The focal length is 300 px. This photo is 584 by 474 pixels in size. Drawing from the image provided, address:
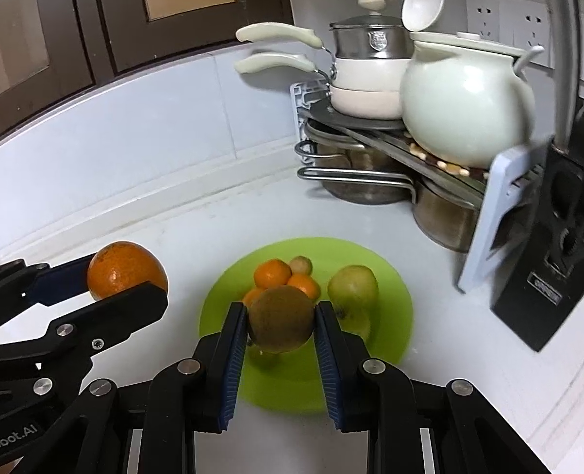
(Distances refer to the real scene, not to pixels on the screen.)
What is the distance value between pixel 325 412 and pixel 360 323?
8.5cm

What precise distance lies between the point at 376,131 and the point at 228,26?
35.0 cm

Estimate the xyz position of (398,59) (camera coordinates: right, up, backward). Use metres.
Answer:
(0.143, 0.232, -0.326)

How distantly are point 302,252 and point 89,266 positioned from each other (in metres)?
0.267

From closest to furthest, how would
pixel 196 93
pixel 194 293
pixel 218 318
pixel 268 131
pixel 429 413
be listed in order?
pixel 429 413, pixel 218 318, pixel 194 293, pixel 196 93, pixel 268 131

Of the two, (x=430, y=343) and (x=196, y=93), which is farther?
(x=196, y=93)

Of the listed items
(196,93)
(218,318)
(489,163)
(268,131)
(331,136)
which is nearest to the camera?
(489,163)

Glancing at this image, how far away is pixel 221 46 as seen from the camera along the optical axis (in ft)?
1.493

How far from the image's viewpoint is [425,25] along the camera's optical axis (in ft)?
0.870

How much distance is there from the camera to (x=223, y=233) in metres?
0.442

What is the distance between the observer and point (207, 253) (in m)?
0.413

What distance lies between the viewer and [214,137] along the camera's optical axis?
19.66 inches

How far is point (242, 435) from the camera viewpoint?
21.6cm

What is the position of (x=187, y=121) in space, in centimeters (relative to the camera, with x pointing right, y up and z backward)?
(-17.7, 19.7, -46.1)

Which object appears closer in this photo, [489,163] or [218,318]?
[489,163]

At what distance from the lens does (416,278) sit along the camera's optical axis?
329 mm

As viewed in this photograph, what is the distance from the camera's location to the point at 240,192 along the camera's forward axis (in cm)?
52.9

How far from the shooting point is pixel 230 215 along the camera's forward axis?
0.480 meters

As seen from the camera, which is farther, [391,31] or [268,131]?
[268,131]

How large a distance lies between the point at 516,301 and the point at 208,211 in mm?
467

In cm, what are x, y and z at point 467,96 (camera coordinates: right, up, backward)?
(15.2, 11.9, -20.4)

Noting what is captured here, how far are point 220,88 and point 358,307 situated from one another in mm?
411

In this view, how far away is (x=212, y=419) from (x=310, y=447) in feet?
0.628
